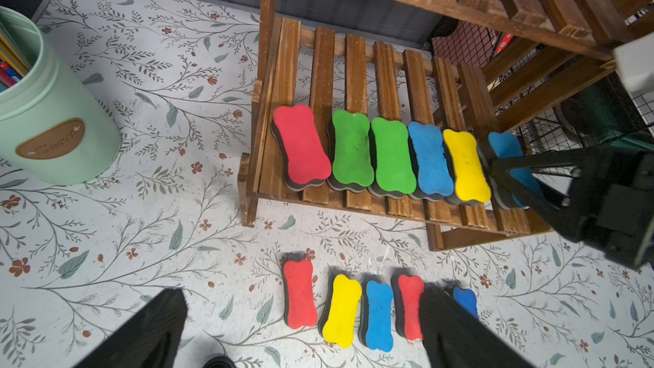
Counting only the direction the gripper points, the blue eraser at <378, 335> is ahead of the jaw tips by 11.7 centimeters.
Moving straight along its axis, the tool tip reaches the level of the red eraser at <302, 315> after 12.2 centimeters.
For the jaws to reach the green pencil cup at <43, 124>, they need to travel 23.7 centimeters left, 1.0 centimeters up and 15.8 centimeters forward.
In tool coordinates, the vertical delta from the gripper's pointing axis to the yellow eraser at <336, 332> is 21.8 centimeters down.
From the hand camera's perspective, the red eraser at <302, 315> is offset from the gripper centerline by 20.0 centimeters down.
With the gripper as reference, the blue eraser at <378, 335> sits to the right.
